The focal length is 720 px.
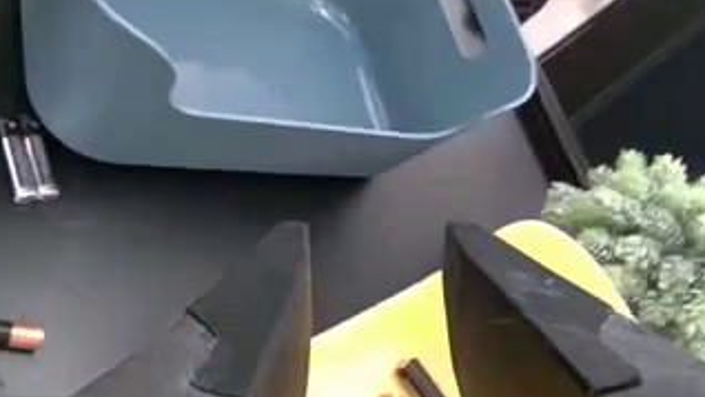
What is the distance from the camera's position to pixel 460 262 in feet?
0.312

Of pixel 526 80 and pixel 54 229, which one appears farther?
pixel 526 80

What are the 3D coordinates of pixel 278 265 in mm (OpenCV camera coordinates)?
(-9, 8, 88)

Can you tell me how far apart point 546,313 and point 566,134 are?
579mm

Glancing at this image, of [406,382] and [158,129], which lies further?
[406,382]

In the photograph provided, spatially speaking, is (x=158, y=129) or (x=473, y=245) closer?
(x=473, y=245)

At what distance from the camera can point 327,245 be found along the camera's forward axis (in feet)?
1.412

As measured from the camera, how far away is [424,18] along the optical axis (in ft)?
1.584

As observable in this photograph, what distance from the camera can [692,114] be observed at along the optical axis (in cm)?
150.8

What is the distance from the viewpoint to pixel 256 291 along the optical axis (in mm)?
81

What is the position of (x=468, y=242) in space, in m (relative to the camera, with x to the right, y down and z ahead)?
(0.015, 0.006, 0.097)

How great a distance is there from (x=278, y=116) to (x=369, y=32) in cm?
11.5

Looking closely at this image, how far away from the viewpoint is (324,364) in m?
0.381

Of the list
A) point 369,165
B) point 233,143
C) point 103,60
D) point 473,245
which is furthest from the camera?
point 369,165

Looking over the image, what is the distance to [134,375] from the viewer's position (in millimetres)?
63

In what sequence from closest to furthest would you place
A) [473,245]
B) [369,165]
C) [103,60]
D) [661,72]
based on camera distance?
[473,245] < [103,60] < [369,165] < [661,72]

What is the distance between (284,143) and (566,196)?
0.208 meters

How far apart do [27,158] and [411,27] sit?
27.1 centimetres

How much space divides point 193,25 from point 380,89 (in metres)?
0.140

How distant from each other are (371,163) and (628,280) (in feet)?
0.520

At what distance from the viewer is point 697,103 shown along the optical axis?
4.884ft

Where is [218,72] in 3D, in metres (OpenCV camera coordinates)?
(-0.084, -0.079, 0.441)

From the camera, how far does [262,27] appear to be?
486mm
